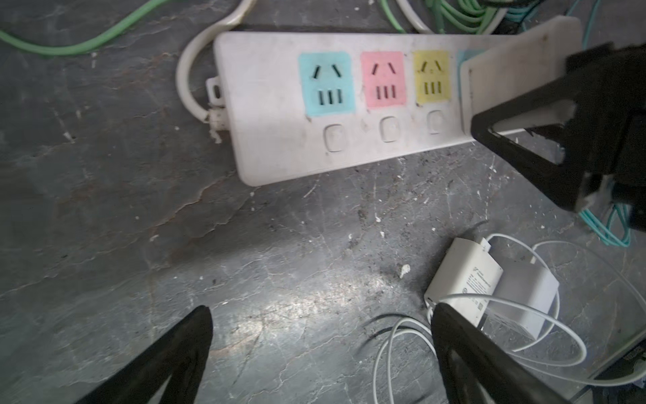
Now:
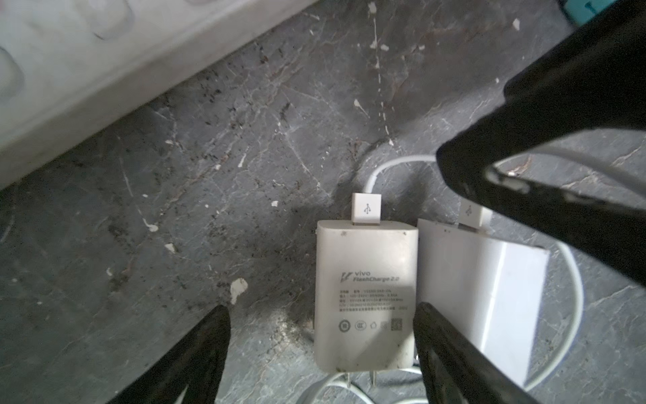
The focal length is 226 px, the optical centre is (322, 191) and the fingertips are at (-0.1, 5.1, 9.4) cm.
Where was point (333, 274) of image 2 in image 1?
[471, 266]
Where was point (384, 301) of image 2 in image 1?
[481, 292]
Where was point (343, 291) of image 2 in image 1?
[471, 275]
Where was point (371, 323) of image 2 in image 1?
[473, 298]
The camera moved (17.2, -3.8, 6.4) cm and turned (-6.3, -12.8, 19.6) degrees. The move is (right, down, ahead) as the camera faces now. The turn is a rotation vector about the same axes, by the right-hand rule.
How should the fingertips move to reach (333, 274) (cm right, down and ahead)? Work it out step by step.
In image 1: (471, 266)
Lens distortion: small
Corrected for the turn = (471, 266) rotated by (6.3, 12.8, -19.6) degrees = (570, 179)
Disparity in x = 570 - 333 = 237 px
Pixels from centre = 570 - 322 = 248 px
Depth = (focal length × move right - pixels from centre × move ahead) / disparity = (226 × 17.2 - 248 × 6.4) / 237 = (3887.2 - 1587.2) / 237 = 2300 / 237 = 9.7 cm
Right of the camera ≈ 0.5 cm
Down from the camera ≈ 3.3 cm
Offset = (right, down, depth) - fingertips = (0.5, 3.3, 9.7) - (-0.1, 5.1, 9.4) = (0.6, -1.8, 0.3) cm
Is that point where the fingertips would close? maybe
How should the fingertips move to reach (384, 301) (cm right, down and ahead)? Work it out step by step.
In image 1: (481, 292)
Lens distortion: small
Corrected for the turn = (481, 292) rotated by (6.3, 12.8, -19.6) degrees = (592, 204)
Disparity in x = 592 - 384 = 208 px
Pixels from centre = 592 - 322 = 270 px
Depth = (focal length × move right - pixels from centre × move ahead) / disparity = (226 × 17.2 - 270 × 6.4) / 208 = (3887.2 - 1728) / 208 = 2159.2 / 208 = 10.4 cm
Right of the camera ≈ 2.8 cm
Down from the camera ≈ 4.7 cm
Offset = (right, down, depth) - fingertips = (2.8, 4.7, 10.4) - (-0.1, 5.1, 9.4) = (2.9, -0.4, 1.0) cm
Is that point where the fingertips would close? maybe
